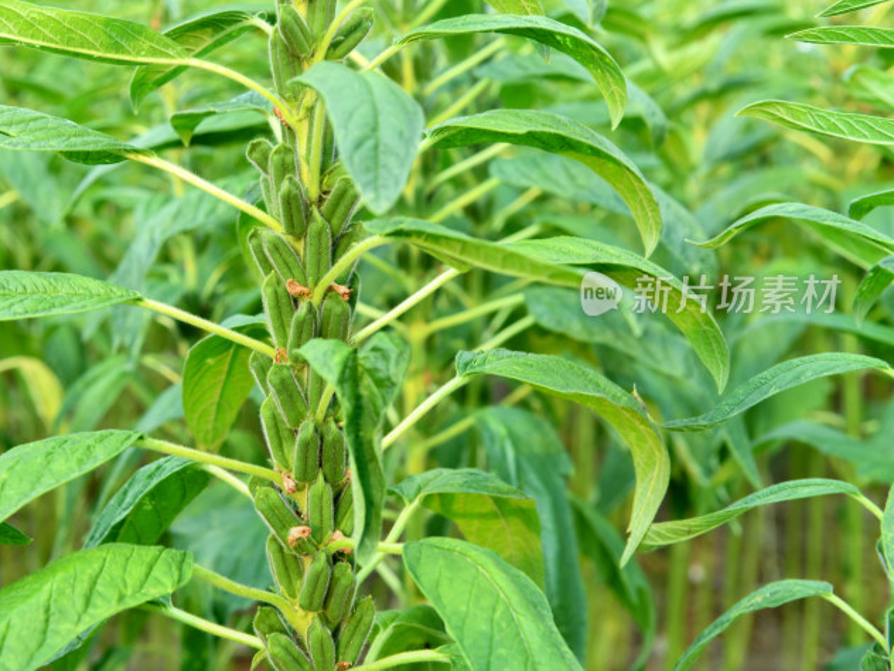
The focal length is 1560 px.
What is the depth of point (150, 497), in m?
0.567
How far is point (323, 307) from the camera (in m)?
0.525
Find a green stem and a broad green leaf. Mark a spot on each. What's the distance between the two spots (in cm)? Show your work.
Green stem: at (208, 459), depth ≈ 52.2 cm
Broad green leaf: at (13, 24), depth ≈ 50.0 cm
Gap across the image ≈ 15.4 cm
Depth gap = 52.2 − 50.0 = 2.2 cm
Total distance = √(gap across the image² + depth gap²) = √(15.4² + 2.2²) = 15.6 cm
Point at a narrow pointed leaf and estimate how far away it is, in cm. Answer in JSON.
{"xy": [604, 405], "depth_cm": 52.4}
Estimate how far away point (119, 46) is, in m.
0.513
